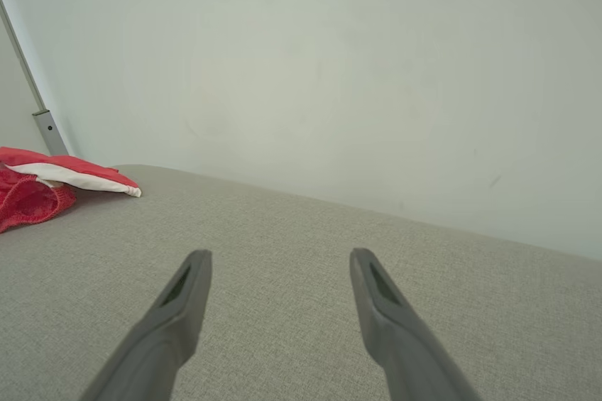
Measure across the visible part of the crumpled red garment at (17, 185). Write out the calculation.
Physical span ~ 9.4 cm
Edges: (7, 147), (29, 224)
Span in pixels = sqrt((29 - 7)**2 + (224 - 147)**2) = 80 px
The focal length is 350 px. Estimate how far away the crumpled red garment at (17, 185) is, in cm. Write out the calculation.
Distance from the camera = focal length * physical span / span in pixels = 350 * 9.4 / 80 = 41.1 cm
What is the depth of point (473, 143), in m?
0.444
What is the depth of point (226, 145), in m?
0.672
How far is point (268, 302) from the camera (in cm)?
27.3
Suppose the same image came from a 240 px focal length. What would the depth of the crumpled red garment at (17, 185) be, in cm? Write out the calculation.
Distance from the camera = focal length * physical span / span in pixels = 240 * 9.4 / 80 = 28.2 cm
